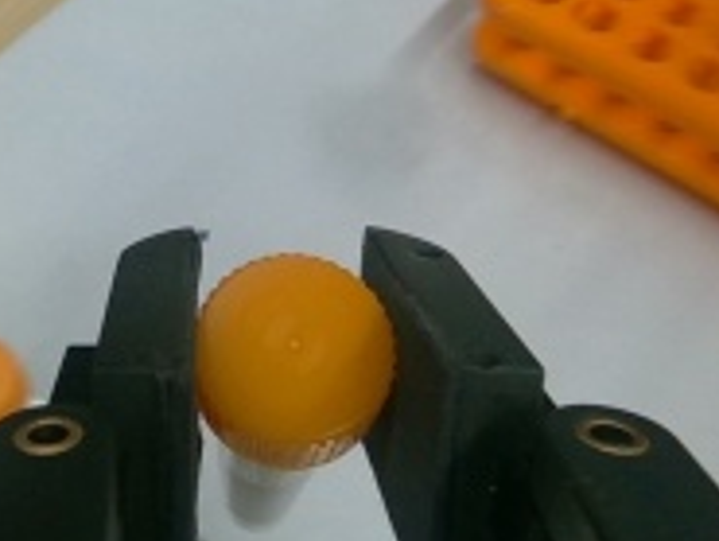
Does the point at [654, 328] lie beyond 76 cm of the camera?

No

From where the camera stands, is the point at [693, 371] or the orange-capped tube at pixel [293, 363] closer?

The orange-capped tube at pixel [293, 363]

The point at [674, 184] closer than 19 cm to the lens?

No

